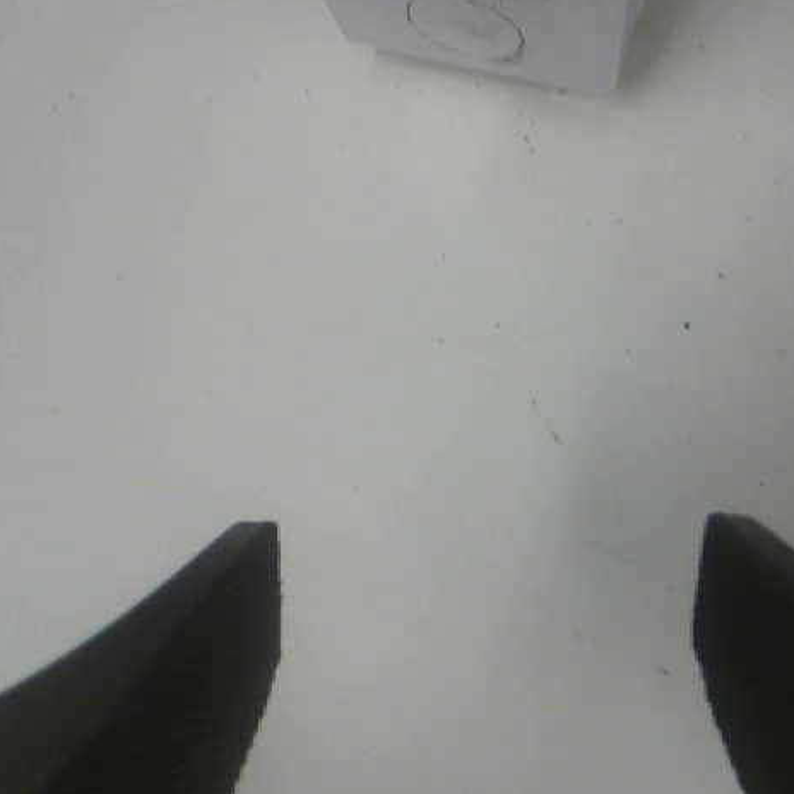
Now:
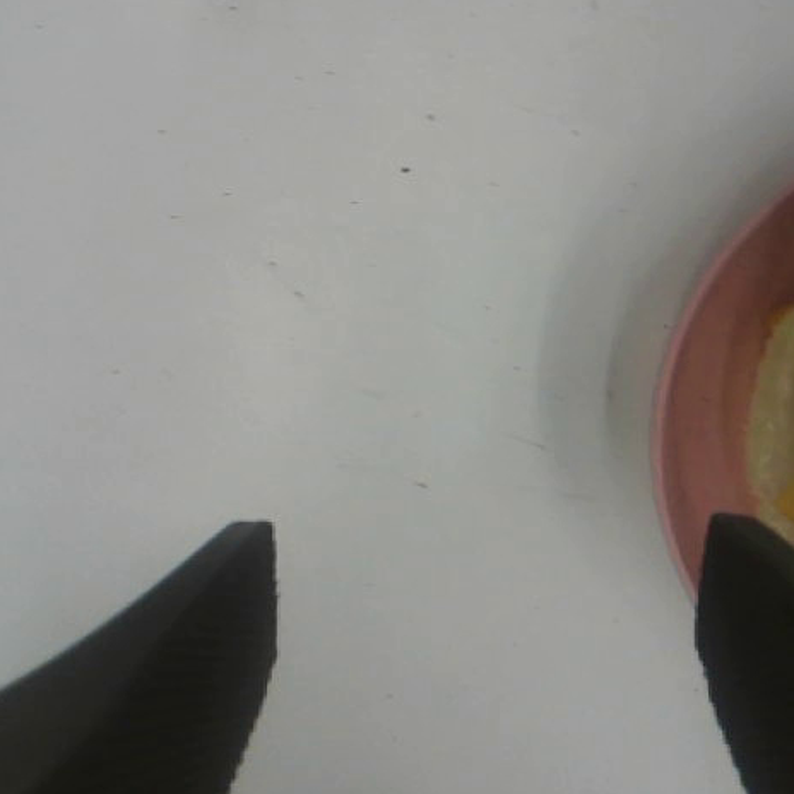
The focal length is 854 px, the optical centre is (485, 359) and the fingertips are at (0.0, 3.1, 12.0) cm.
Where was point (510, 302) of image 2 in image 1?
[787, 481]
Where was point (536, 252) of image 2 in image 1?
out of view
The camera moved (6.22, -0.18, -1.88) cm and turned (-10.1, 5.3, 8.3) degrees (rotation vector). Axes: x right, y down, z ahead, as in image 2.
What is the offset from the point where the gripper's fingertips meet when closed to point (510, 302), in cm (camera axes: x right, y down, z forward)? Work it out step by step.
Same point in image 1: (787, 481)
Lens distortion: small
With the camera's turn undone = (787, 481) rotated by (10.1, -5.3, -8.3) degrees = (703, 291)
Parallax in x = 703 - 510 = 193 px
Pixels from centre = 703 - 485 = 218 px
Depth = (focal length · move right - pixels from centre · move ahead) / parallax = (854 · 6.22 - 218 · (-1.88)) / 193 = (5311.88 - (-409.84)) / 193 = 5721.72 / 193 = 29.6 cm
Right of the camera = (x - centre x) · depth / focal length = (510 - 485) · 29.6 / 854 = 0.9 cm
Down from the camera = (y - centre y) · depth / focal length = (302 - 359) · 29.6 / 854 = -2.0 cm
Offset = (right, down, depth) - fingertips = (0.9, -2.0, 29.6) - (0.0, 3.1, 12.0) = (0.9, -5.1, 17.6) cm
Between the fingers? no
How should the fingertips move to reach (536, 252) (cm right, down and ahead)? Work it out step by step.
Same point in image 1: out of view, so can't triangulate
Depth by eye ≈ 30.0 cm
Right of the camera = (x - centre x) · depth / focal length = (536 - 485) · 30.0 / 854 = 1.8 cm
Down from the camera = (y - centre y) · depth / focal length = (252 - 359) · 30.0 / 854 = -3.8 cm
Offset = (right, down, depth) - fingertips = (1.8, -3.8, 30.0) - (0.0, 3.1, 12.0) = (1.8, -6.9, 18.0) cm
Between the fingers? no
